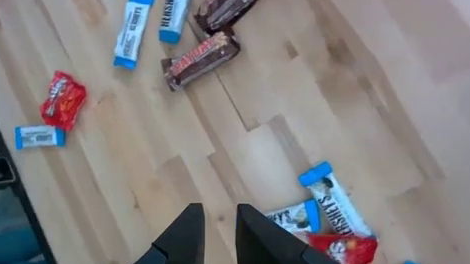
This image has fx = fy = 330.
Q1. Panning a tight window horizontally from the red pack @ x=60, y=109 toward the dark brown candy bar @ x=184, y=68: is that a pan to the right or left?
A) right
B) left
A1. A

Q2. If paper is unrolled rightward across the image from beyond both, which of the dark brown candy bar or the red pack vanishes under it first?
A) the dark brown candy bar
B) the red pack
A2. B

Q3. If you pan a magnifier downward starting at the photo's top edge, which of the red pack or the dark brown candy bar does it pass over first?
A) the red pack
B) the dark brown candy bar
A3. B

